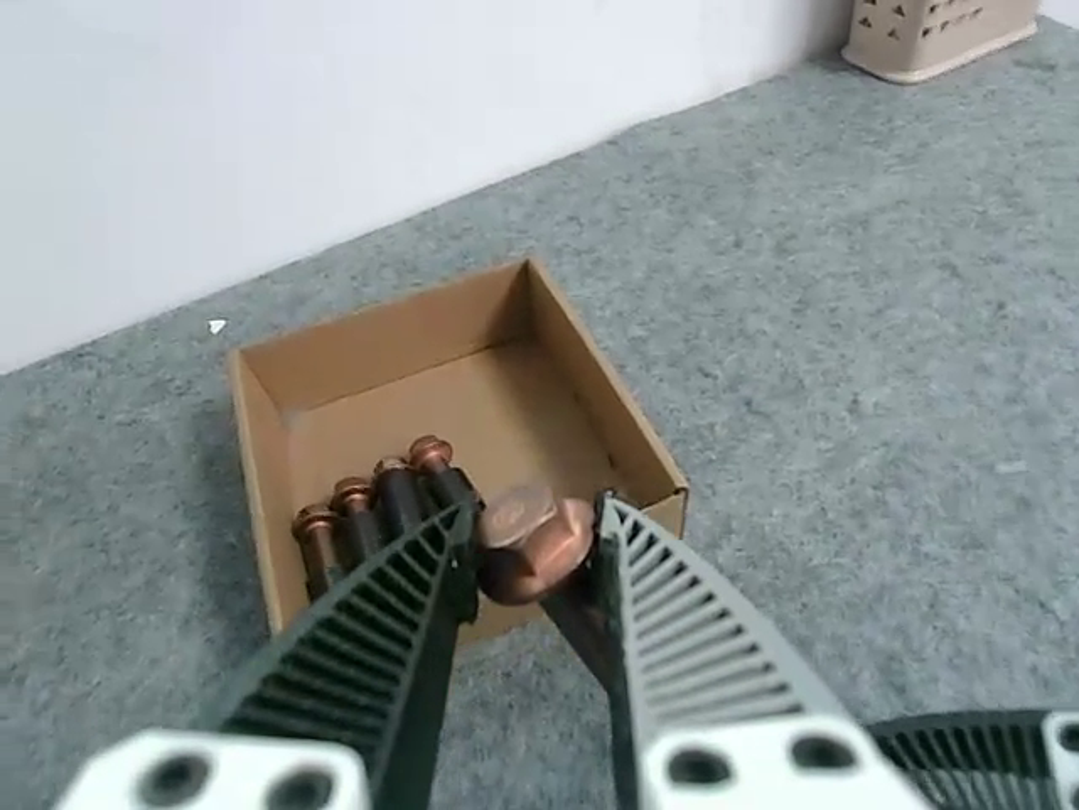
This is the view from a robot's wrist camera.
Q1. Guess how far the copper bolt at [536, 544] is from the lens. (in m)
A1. ~0.123 meters

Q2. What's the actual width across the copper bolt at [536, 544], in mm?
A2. ~18 millimeters

